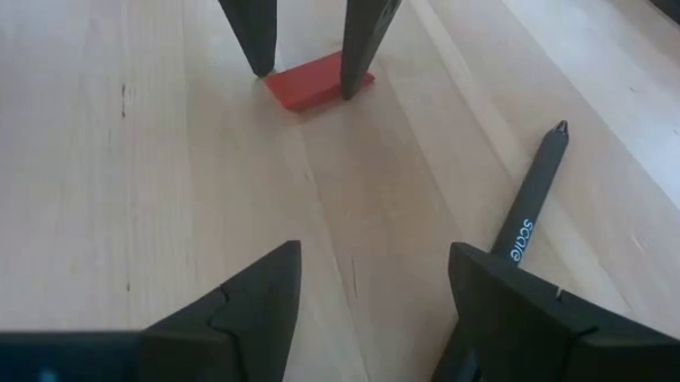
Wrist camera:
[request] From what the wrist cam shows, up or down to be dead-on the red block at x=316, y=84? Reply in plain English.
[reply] For pointing at the red block at x=316, y=84, the required shift in the wrist image is up.
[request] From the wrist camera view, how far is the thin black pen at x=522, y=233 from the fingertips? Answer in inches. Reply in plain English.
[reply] Right now, the thin black pen at x=522, y=233 is 2.4 inches from the gripper tips.
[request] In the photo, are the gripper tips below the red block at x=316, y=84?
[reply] Yes.
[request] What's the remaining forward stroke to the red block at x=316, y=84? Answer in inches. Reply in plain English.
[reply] Moving straight along its axis, the tool tip reaches the level of the red block at x=316, y=84 after 3.3 inches.
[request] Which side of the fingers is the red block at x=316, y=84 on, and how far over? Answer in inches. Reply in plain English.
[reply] The left/right displacement of the red block at x=316, y=84 relative to the tool tip is 0.8 inches to the left.
